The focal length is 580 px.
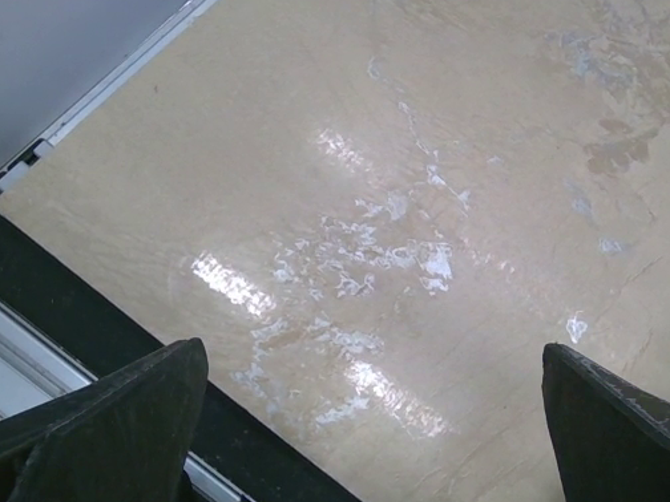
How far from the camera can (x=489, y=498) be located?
362 millimetres

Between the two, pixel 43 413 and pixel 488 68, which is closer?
pixel 43 413

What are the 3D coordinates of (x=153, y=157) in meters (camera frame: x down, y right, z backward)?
(-0.059, -0.113, -0.377)

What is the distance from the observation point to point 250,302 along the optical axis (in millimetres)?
367

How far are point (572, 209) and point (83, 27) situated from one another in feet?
1.133

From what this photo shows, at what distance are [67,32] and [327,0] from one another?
0.170 metres

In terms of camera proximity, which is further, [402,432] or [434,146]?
[434,146]

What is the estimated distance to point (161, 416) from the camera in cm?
12.3

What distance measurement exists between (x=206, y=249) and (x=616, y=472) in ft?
1.010

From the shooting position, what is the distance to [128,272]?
0.362m

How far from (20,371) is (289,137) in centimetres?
21.1

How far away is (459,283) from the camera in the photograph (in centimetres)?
38.6

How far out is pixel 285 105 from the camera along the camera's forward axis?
15.53 inches

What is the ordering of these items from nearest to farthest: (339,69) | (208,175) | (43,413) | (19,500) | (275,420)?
1. (19,500)
2. (43,413)
3. (275,420)
4. (208,175)
5. (339,69)

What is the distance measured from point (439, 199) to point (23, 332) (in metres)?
0.267

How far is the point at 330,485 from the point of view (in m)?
0.354

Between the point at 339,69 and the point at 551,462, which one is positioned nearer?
the point at 551,462

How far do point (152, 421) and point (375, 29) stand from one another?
360 millimetres

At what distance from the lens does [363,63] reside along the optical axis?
408mm

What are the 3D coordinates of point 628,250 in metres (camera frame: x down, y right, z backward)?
(-0.001, 0.220, -0.408)

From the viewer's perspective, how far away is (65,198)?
1.199ft

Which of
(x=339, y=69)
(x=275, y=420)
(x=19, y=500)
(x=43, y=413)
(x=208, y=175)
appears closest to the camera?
(x=19, y=500)

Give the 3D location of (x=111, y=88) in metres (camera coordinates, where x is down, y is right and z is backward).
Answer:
(-0.104, -0.141, -0.383)
